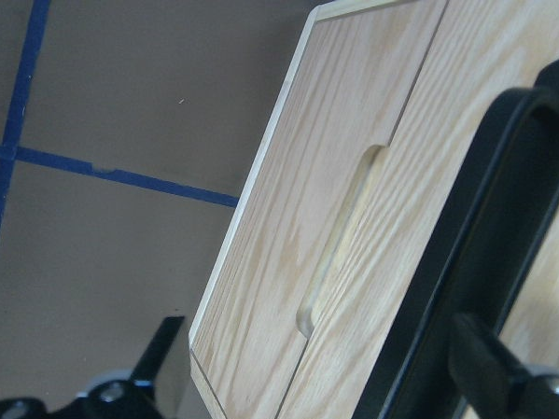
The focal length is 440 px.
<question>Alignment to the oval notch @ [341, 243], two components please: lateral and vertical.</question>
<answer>1.8 cm to the right and 0.6 cm up, roughly.</answer>
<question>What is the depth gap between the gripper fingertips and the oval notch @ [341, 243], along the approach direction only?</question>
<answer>Around 10.2 cm forward.</answer>
